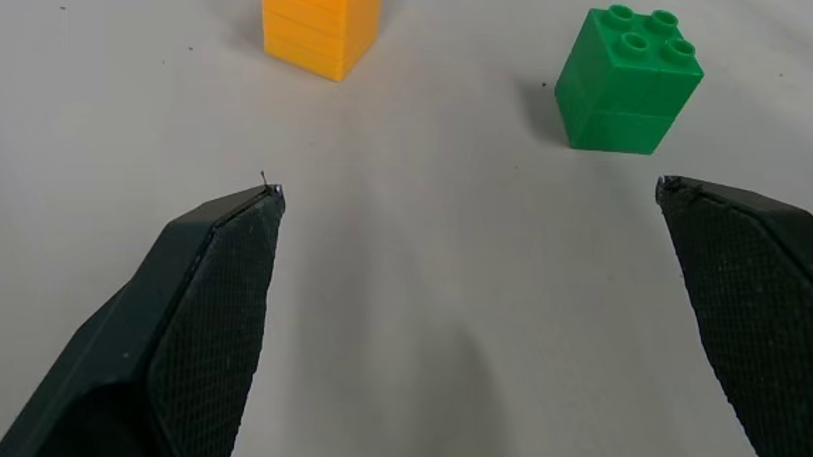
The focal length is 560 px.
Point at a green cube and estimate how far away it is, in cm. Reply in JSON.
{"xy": [632, 71], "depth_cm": 16.8}
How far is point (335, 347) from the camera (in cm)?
13.1
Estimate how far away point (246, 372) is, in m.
0.079
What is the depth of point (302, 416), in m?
0.119
